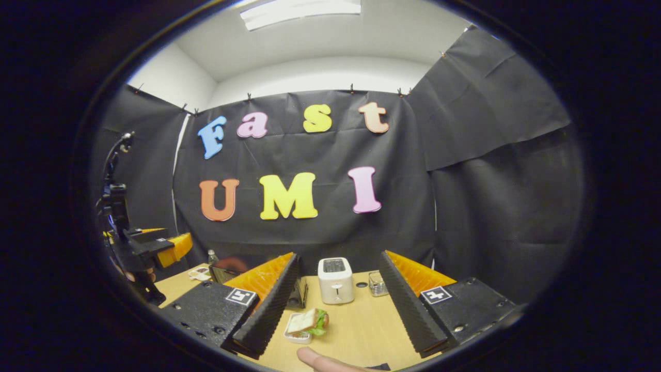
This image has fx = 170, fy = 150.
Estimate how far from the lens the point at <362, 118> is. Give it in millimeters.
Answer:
approx. 1027mm
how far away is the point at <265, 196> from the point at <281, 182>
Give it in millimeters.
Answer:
approx. 142mm
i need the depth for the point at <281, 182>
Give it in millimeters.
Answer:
approx. 968mm
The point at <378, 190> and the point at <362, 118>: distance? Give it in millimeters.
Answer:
approx. 568mm
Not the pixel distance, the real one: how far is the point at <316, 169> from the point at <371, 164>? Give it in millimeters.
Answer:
approx. 332mm
